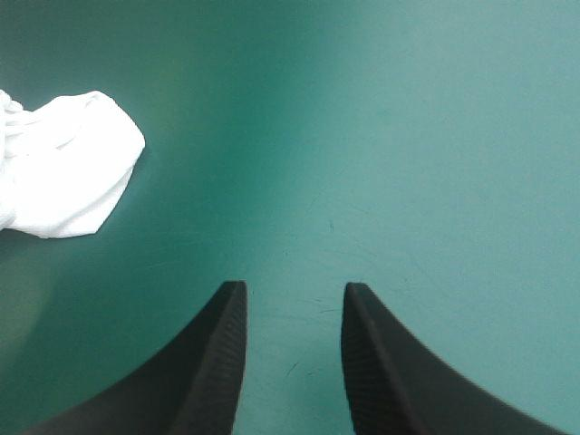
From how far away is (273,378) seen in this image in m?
0.35

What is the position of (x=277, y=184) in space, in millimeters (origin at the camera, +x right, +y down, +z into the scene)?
(-10, -11, 408)

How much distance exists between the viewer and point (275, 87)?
445 millimetres

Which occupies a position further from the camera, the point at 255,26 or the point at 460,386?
the point at 255,26

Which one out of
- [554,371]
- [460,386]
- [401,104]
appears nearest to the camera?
[460,386]

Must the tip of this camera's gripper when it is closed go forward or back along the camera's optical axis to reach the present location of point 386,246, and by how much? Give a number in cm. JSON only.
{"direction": "forward", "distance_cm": 25.8}

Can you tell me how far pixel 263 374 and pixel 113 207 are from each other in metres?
0.20

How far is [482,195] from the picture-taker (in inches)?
15.34

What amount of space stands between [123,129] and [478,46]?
0.35 metres

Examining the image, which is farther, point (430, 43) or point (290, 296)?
point (430, 43)

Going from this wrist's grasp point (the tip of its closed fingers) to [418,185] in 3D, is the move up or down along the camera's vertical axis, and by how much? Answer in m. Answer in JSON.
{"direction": "up", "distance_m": 0.042}

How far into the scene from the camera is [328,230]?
0.39 m

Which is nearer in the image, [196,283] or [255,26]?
[196,283]

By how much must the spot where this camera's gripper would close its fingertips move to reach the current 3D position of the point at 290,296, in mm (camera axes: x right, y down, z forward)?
(0, 51, 249)

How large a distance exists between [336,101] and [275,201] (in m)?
0.12

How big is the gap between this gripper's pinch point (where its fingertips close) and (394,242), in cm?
27.4

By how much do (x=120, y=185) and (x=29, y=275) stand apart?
0.359 feet

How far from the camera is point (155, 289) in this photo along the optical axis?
383 millimetres

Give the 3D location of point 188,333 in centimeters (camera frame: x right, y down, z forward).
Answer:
(-2.0, 2.8, 9.0)

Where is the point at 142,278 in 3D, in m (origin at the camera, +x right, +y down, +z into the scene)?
(-0.126, 0.071, 0.387)

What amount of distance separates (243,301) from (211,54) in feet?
1.31

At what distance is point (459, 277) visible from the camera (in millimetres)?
367

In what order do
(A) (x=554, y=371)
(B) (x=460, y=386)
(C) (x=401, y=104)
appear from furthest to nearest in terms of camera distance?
(C) (x=401, y=104)
(A) (x=554, y=371)
(B) (x=460, y=386)

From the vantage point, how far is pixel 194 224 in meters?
0.40

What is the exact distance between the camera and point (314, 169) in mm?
410

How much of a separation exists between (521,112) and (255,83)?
0.25m

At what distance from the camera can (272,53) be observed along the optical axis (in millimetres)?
459
